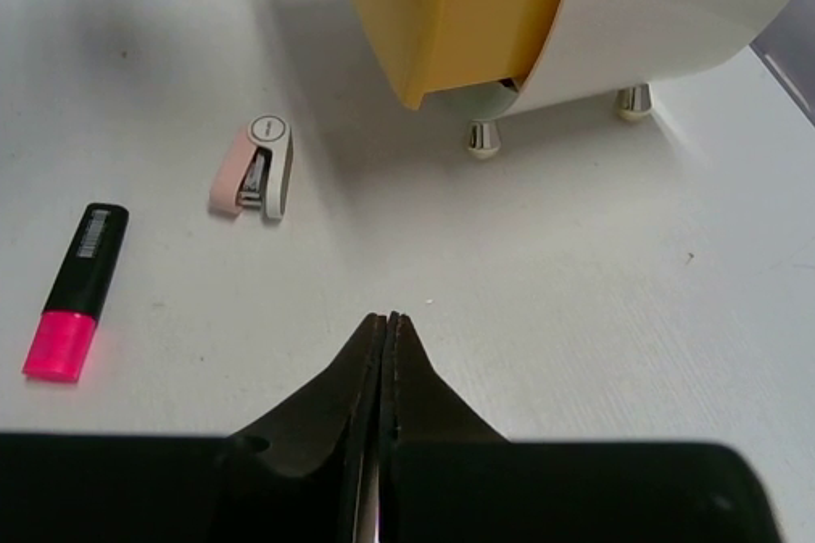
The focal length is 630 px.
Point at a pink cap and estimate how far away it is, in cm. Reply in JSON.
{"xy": [65, 332], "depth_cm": 31.9}
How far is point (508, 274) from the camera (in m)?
0.39
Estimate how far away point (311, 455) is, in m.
0.07
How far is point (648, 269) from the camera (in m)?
0.40
